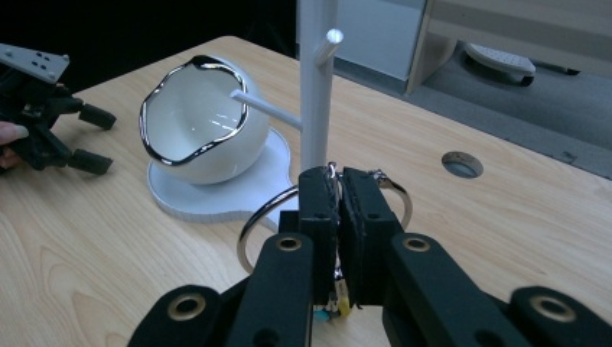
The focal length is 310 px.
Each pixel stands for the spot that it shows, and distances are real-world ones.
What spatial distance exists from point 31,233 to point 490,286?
1.472 ft

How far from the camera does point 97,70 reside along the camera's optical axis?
1.012 metres

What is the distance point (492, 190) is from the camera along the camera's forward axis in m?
0.360

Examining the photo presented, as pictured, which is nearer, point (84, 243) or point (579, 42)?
point (84, 243)

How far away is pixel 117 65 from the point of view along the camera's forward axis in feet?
3.478

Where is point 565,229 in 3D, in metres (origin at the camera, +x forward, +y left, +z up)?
(0.322, -0.268, -0.058)

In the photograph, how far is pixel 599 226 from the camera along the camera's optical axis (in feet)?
1.067

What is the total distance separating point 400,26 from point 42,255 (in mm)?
1564

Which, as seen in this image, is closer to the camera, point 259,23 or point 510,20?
point 510,20

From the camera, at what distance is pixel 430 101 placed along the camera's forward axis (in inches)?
62.76

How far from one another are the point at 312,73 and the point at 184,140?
0.238 m

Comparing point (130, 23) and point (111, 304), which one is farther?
point (130, 23)

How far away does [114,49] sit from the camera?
103.2 centimetres

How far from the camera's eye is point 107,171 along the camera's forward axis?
0.383 metres

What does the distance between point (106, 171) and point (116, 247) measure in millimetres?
116

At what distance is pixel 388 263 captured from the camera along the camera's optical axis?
72mm

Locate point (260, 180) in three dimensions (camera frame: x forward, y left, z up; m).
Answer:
(0.353, 0.050, -0.008)

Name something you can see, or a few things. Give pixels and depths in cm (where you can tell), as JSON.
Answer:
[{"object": "stand", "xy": [315, 87], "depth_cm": 18.9}, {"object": "ring", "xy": [263, 217]}]
